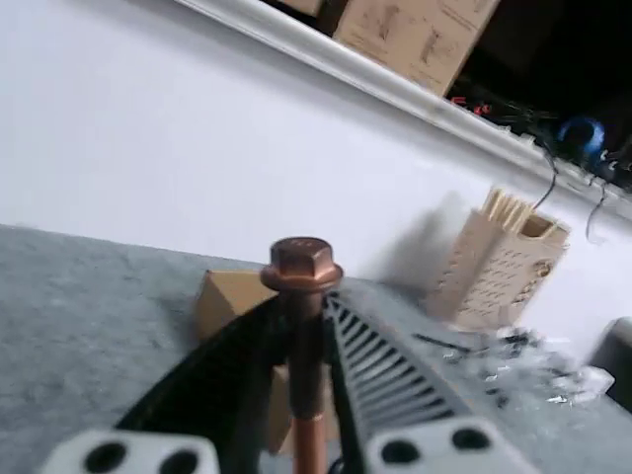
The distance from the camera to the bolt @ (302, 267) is 119 millimeters.
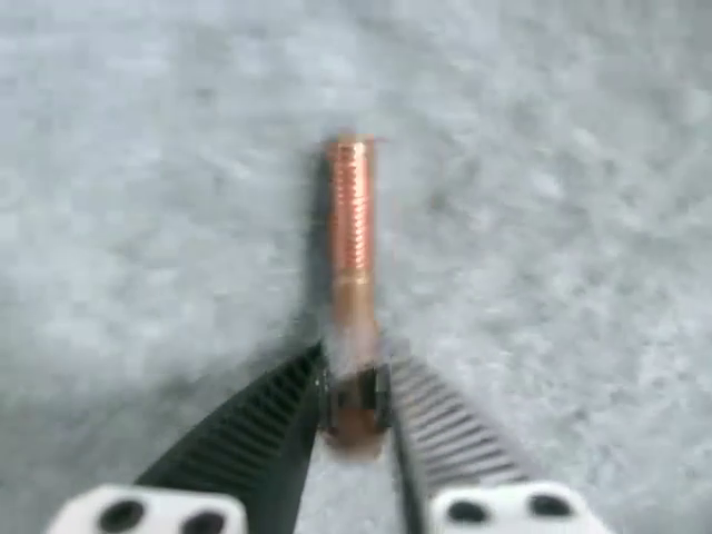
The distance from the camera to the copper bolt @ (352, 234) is 105 millimeters.
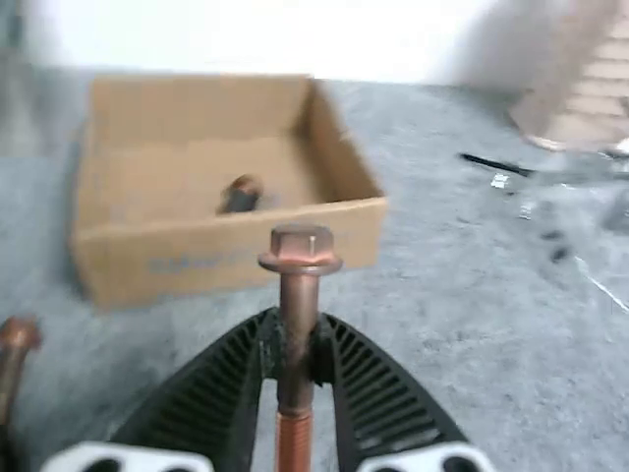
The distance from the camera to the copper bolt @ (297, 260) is 111 millimeters.
